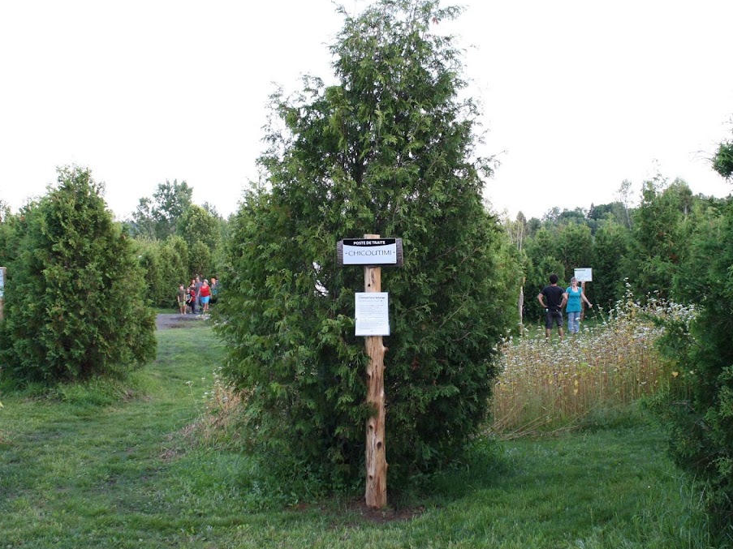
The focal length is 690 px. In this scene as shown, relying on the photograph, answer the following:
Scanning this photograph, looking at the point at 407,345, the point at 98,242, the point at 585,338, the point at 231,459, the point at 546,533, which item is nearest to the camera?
the point at 546,533

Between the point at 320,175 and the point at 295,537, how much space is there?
9.33ft

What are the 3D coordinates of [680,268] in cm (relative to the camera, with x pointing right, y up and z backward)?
(181, 3, -391)

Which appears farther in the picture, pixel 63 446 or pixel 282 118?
pixel 63 446

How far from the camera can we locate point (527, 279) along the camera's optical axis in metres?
22.1

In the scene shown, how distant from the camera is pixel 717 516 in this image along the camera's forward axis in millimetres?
3719

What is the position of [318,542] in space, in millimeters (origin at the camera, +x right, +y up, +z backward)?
(-320, -1797, -4620)

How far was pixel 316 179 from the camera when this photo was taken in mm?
5769

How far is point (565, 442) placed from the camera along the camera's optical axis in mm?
7187

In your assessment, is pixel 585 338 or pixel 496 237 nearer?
pixel 496 237

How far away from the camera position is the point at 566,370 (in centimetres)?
831

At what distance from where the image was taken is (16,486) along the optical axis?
20.5ft

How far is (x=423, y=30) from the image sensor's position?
581 cm

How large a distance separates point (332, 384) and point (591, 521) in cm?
222

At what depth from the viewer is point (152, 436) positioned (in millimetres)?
8695

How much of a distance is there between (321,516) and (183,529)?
1.01 metres

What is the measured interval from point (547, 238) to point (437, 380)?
20229mm

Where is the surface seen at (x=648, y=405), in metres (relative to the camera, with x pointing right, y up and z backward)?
(1.69, -0.79, -4.07)

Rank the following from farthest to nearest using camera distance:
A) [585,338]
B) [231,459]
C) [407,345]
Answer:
[585,338] > [231,459] > [407,345]

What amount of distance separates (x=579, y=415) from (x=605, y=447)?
4.18 ft

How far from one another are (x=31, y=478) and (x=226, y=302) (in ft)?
8.19

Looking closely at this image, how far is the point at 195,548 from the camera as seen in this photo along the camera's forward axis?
4652 millimetres

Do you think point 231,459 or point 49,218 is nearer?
point 231,459
